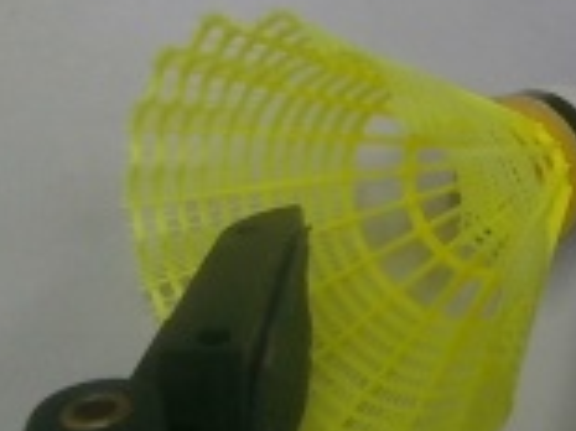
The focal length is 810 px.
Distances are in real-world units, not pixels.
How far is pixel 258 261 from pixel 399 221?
53 mm

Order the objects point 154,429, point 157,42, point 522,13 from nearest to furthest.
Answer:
point 154,429, point 157,42, point 522,13

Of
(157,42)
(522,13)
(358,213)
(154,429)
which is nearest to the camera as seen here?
(154,429)

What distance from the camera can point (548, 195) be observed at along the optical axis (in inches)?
3.88

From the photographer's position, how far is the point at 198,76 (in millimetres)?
108

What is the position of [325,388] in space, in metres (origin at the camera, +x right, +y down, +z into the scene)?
(0.005, 0.023, 0.109)

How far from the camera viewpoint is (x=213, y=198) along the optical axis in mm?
111

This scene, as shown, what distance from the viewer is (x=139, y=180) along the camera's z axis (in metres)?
0.118

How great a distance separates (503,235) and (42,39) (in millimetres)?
90

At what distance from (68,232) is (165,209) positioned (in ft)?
0.072

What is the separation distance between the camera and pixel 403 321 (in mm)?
121

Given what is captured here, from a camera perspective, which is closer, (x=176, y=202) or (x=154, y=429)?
(x=154, y=429)

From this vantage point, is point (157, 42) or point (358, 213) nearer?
point (358, 213)

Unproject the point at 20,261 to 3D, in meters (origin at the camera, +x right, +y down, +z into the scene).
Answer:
(-0.040, 0.007, 0.129)

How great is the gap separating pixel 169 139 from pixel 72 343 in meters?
0.034

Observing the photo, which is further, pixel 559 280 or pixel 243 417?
pixel 559 280

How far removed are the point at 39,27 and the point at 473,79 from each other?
0.279ft

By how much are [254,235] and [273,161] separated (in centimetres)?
2.1

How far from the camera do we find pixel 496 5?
0.179m

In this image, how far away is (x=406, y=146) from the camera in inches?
5.31

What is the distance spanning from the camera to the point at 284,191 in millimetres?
112

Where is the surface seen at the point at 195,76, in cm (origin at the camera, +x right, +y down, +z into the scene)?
(-1.2, -1.8, 10.8)

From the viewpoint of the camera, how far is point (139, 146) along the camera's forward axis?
0.375 ft
